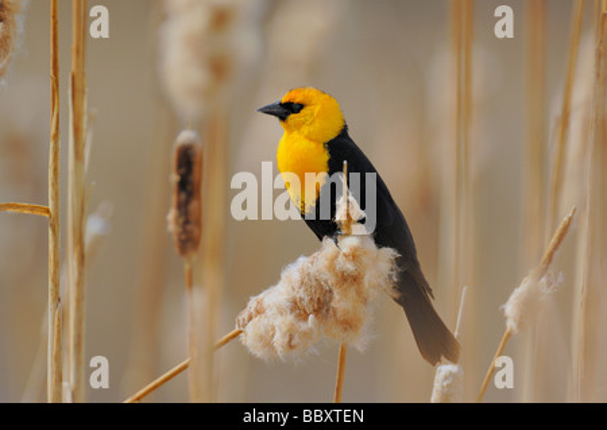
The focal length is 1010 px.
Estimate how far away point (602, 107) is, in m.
0.693
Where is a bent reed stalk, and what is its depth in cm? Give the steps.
Position in the image: (525, 298)
Edge pixels: (476, 401), (572, 208)
Size in pixels = √((572 − 476)² + (401 − 208)²) = 216 px
True size ≈ 13.9 cm
Distance = focal length × true size / size in pixels = 1010 × 13.9 / 216 = 65.0 cm
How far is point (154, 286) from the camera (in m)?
0.802
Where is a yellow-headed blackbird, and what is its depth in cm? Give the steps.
Position in the image: (391, 231)
Edge pixels: (286, 96), (456, 360)
Size in pixels = √((456 − 286)² + (360 − 96)²) = 314 px
True size ≈ 26.0 cm
Distance = focal length × true size / size in pixels = 1010 × 26.0 / 314 = 83.6 cm
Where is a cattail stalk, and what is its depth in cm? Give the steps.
Position in the image: (188, 228)
Edge pixels: (185, 131), (193, 401)
Size in pixels = √((193 − 185)² + (401 − 131)²) = 270 px
True size ≈ 17.2 cm
Distance = focal length × true size / size in pixels = 1010 × 17.2 / 270 = 64.3 cm
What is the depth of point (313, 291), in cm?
63.6
